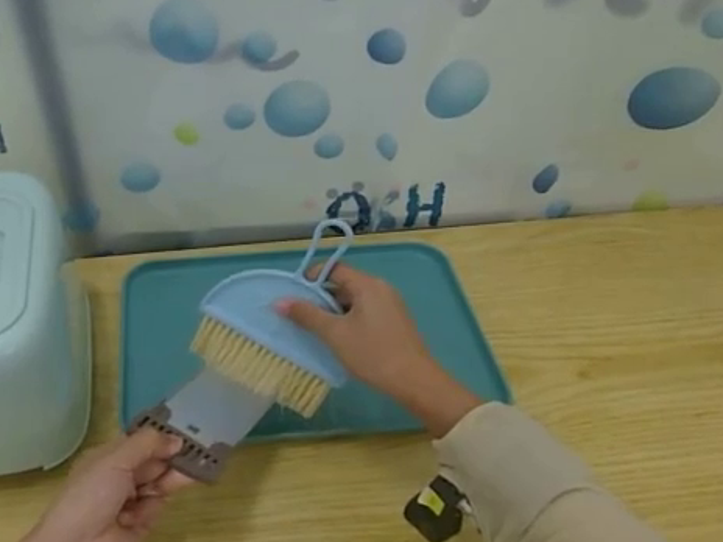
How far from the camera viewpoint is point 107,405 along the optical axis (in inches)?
22.32

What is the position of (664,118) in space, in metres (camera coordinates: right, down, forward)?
(0.257, -0.150, 0.724)

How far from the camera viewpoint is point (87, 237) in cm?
69.1

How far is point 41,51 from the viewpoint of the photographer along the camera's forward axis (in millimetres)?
534

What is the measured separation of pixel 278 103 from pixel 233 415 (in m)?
0.31

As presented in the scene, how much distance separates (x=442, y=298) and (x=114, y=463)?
34.4 cm

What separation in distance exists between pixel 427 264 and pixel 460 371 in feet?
0.44

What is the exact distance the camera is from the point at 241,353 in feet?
1.78

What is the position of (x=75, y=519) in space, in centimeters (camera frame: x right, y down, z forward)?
(-15.9, 15.8, 40.0)

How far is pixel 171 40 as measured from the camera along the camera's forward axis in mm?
582

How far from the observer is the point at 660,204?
0.83m

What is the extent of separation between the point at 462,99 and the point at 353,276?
0.888 ft

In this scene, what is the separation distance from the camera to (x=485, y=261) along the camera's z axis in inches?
29.50

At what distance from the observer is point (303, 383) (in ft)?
1.77

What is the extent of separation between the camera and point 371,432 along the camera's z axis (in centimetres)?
57.5

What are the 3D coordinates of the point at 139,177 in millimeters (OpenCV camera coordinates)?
(-207, -98, 672)
